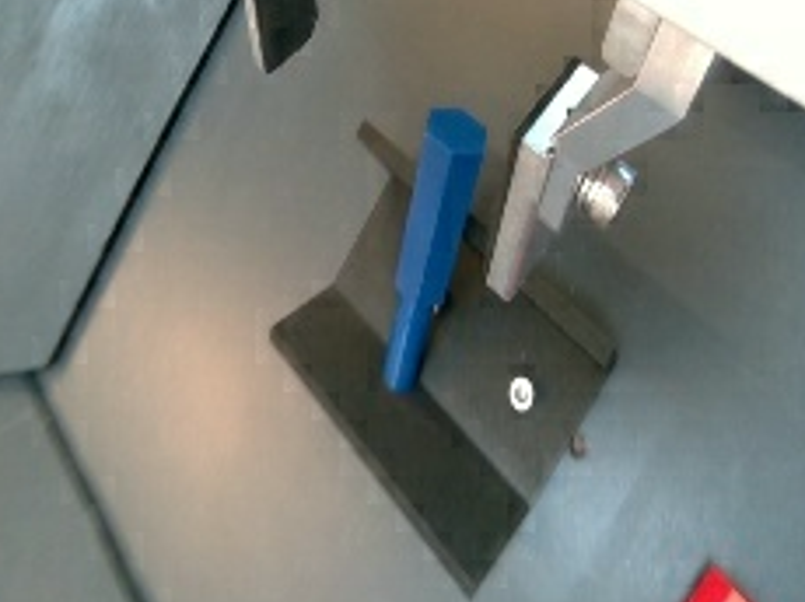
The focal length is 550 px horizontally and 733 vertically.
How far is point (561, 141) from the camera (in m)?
0.10
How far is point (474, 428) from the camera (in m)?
0.24
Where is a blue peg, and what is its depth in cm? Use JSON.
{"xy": [453, 152], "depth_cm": 17.4}
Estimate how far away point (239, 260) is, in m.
0.31
